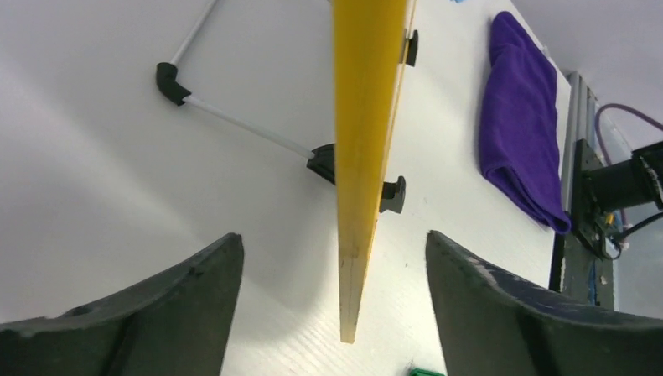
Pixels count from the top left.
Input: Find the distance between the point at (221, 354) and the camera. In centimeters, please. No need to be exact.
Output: ~12 centimeters
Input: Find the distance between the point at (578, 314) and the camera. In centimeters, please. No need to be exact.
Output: ~7 centimeters
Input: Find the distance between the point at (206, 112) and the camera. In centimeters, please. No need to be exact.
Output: ~22 centimeters
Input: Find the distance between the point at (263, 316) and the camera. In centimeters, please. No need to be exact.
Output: ~20 centimeters
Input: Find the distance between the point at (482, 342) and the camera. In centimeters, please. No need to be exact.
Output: ~9 centimeters
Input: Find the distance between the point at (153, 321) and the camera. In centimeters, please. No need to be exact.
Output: ~8 centimeters
